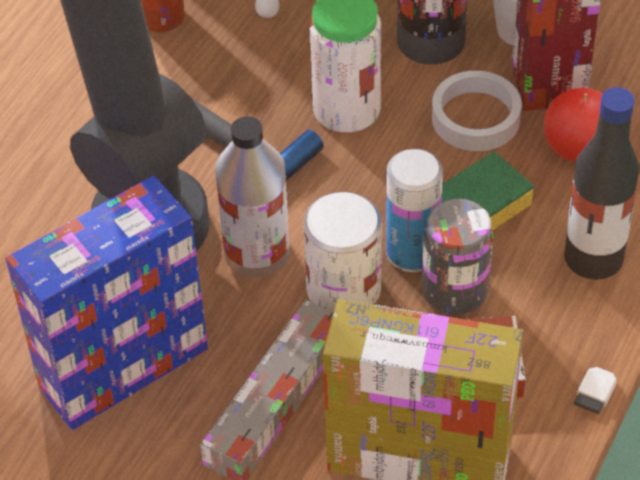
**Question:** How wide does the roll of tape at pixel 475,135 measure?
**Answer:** 0.3 feet

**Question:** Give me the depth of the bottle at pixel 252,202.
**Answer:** 5.7 feet

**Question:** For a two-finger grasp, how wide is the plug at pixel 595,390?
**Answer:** 0.1 feet

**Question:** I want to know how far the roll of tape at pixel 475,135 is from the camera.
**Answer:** 6.2 feet

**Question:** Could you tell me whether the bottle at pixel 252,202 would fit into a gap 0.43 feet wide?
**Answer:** Yep

